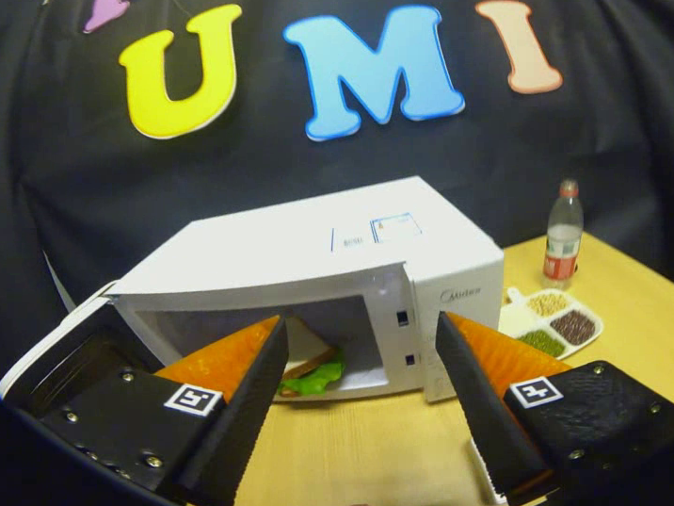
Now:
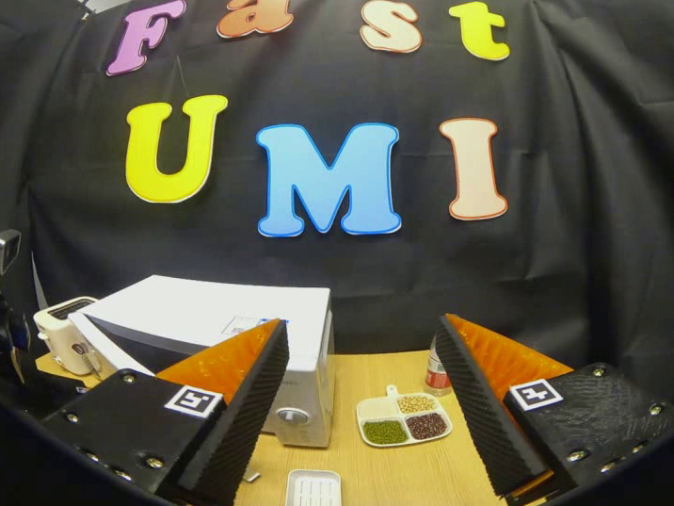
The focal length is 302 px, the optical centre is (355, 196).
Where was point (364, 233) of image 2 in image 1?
[429, 117]
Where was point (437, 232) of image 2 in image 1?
[500, 109]
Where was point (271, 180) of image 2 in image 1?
[312, 76]
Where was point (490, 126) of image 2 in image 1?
[524, 7]
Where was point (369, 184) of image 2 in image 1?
[422, 63]
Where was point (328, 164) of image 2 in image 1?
[373, 48]
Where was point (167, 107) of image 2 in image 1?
[166, 34]
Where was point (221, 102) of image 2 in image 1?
[233, 10]
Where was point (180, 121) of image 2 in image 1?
[186, 42]
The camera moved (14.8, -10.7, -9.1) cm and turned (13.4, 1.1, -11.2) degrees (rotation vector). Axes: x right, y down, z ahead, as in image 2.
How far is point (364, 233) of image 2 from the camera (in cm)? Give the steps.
Same point in image 1: (429, 117)
Lens distortion: too large to triangulate
Depth ≈ 72.9 cm
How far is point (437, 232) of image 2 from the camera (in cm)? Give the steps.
Same point in image 1: (500, 109)
Lens distortion: too large to triangulate
Depth ≈ 74.3 cm
